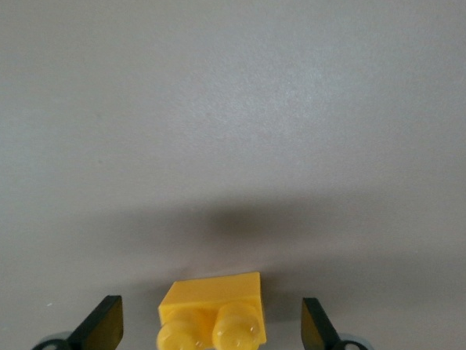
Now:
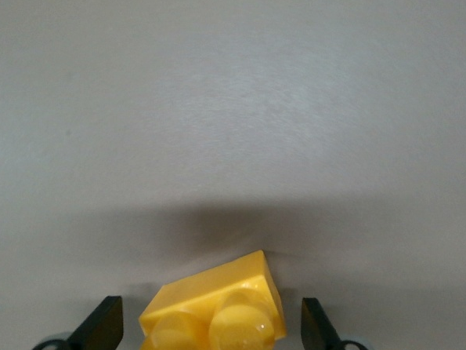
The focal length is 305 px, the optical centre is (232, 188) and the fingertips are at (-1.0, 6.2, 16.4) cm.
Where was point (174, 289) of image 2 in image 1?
[185, 287]
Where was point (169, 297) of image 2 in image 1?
[181, 293]
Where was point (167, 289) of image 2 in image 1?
[179, 286]
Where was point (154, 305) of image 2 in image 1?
[169, 298]
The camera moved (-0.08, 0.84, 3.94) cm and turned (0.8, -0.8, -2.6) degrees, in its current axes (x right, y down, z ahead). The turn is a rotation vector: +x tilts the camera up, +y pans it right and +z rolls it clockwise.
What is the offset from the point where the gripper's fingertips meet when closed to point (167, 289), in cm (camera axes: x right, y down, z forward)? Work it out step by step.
Same point in image 1: (179, 286)
Lens distortion: small
With the camera's turn undone = (179, 286) rotated by (-0.8, 0.8, 2.6) degrees = (179, 288)
Parallax in x = 179 − 167 = 12 px
Pixels from centre = 179 − 232 = -53 px
Depth = (focal length × move right − pixels from centre × move ahead) / parallax = (305 × (-0.08) − (-53) × 3.94) / 12 = (-24.4 − (-208.82)) / 12 = 184.42 / 12 = 15.4 cm
Right of the camera = (x − centre x) × depth / focal length = (167 − 232) × 15.4 / 305 = -3.3 cm
Down from the camera = (y − centre y) × depth / focal length = (289 − 188) × 15.4 / 305 = 5.1 cm
From the fingertips = (right, down, depth) − fingertips = (-3.3, 5.1, 15.4) − (-1.0, 6.2, 16.4) = (-2.3, -1.1, -1.0) cm
If I closed now, would that point be between the fingertips? maybe
